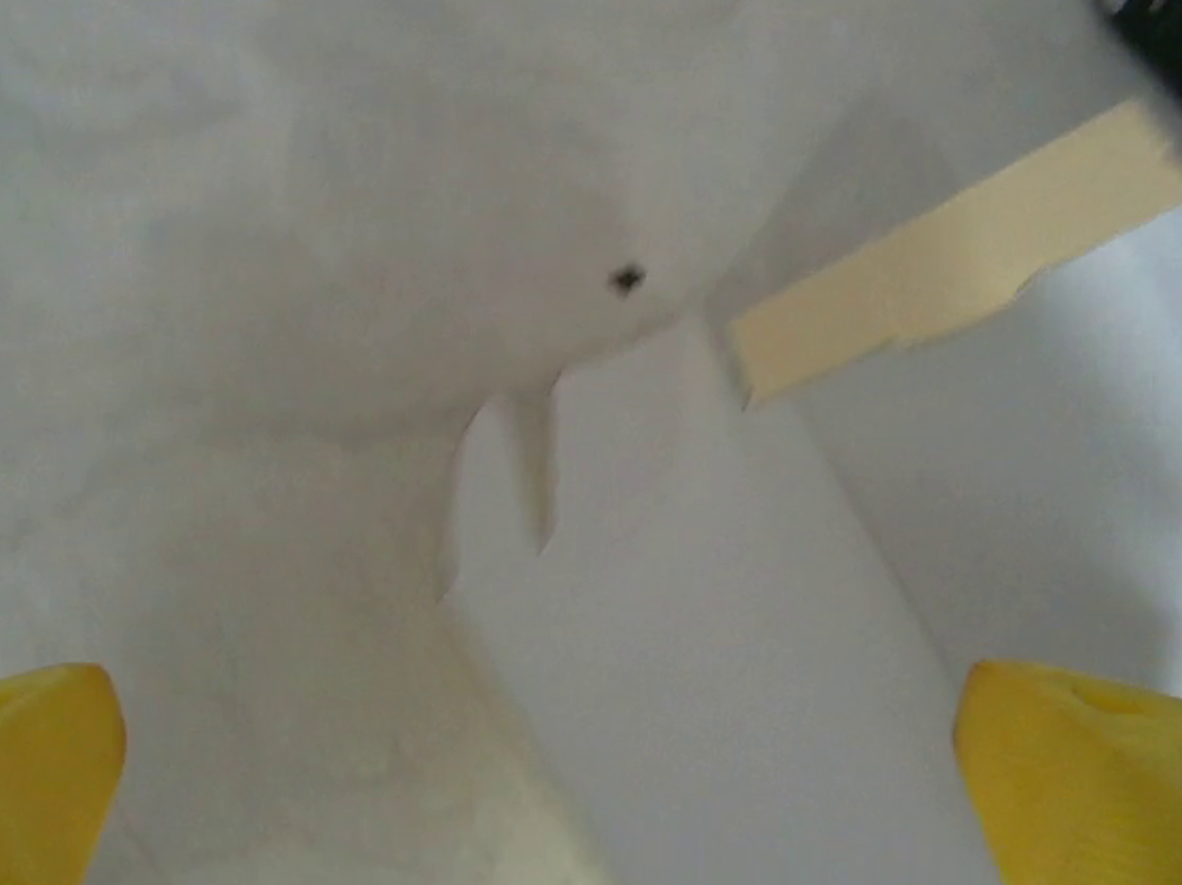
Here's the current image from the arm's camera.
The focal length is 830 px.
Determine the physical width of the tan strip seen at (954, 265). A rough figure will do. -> ~4 cm
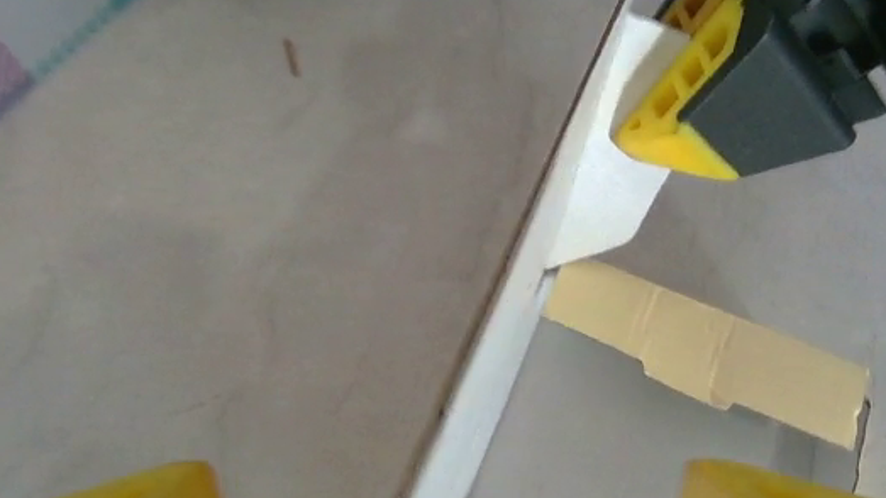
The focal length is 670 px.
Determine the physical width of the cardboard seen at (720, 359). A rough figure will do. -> ~4 cm
